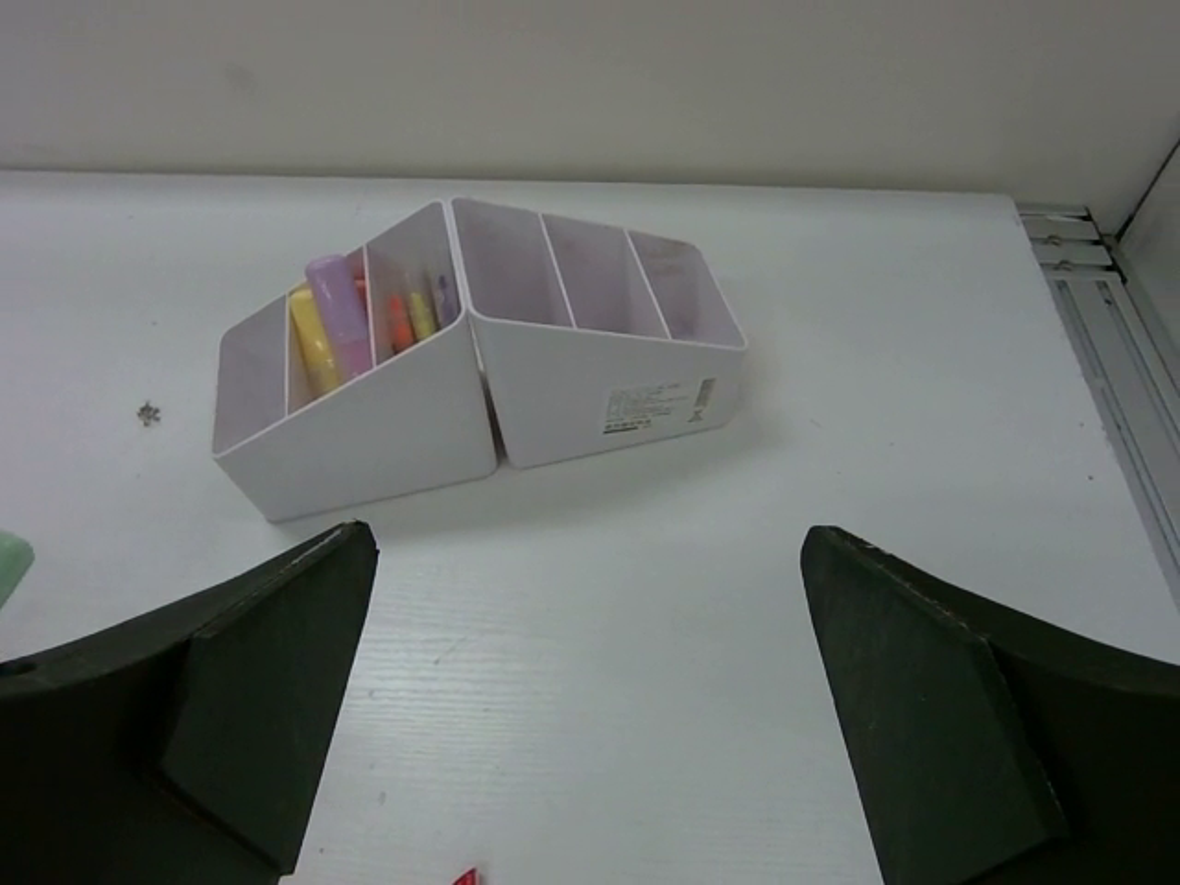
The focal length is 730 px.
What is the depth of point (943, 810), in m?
0.090
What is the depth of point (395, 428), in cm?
37.9
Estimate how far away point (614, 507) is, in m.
0.425
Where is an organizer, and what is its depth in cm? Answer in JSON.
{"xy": [555, 360], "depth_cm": 36.6}
